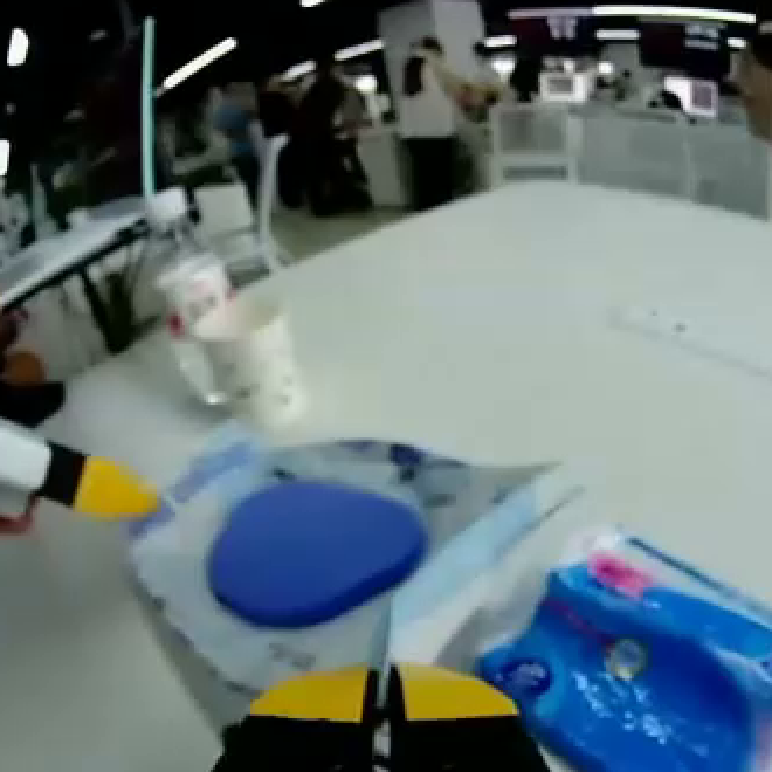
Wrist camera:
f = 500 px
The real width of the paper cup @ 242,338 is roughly 57mm.
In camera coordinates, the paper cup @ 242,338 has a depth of 303mm.
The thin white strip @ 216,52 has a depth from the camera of 3417mm.
